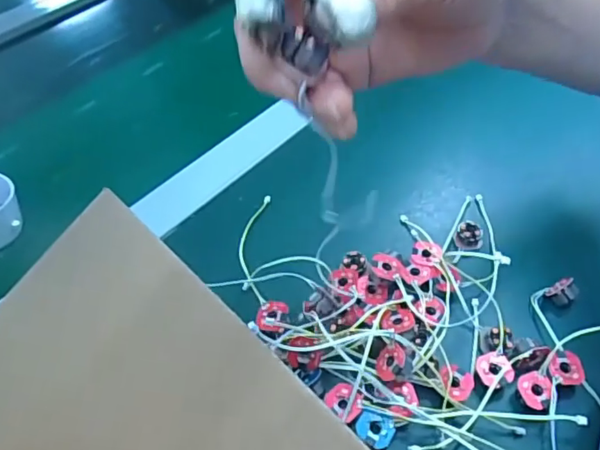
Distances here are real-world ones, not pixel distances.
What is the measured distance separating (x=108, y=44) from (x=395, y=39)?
428mm

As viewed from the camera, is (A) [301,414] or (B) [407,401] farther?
(B) [407,401]

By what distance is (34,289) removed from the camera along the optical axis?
293 millimetres

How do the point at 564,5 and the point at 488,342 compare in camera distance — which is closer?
the point at 564,5

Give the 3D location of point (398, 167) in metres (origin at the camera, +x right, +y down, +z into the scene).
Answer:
(0.078, -0.045, 0.416)

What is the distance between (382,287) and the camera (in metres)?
0.34

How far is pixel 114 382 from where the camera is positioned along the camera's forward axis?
0.838ft

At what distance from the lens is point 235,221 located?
40.1cm

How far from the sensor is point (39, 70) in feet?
1.75

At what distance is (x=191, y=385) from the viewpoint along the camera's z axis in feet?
0.81

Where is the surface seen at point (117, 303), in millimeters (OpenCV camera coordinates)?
(-92, 39, 275)

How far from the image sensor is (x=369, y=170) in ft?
1.36

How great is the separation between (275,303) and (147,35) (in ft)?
1.19

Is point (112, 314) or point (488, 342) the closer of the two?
point (112, 314)

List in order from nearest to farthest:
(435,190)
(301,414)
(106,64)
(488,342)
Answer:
(301,414) → (488,342) → (435,190) → (106,64)

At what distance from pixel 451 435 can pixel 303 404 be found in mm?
99

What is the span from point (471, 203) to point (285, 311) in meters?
0.17

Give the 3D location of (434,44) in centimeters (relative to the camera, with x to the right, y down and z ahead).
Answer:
(5.4, -7.3, 20.9)

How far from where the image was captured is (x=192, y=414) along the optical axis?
241 millimetres

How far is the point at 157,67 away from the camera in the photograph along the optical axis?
1.699ft

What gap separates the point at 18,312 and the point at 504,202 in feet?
1.13

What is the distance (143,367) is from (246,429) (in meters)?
0.06

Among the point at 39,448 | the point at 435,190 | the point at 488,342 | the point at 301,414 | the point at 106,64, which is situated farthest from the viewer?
the point at 106,64
